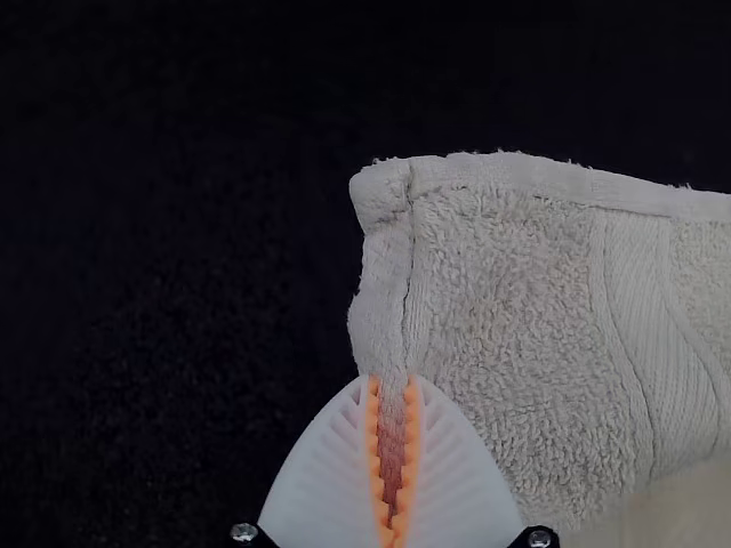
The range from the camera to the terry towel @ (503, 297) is 6.2 inches.
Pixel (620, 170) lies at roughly 9.2 inches from the camera.
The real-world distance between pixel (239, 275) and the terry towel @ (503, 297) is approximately 3.6 inches.
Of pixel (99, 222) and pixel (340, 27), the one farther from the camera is pixel (340, 27).
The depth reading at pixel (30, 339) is 7.3 inches.
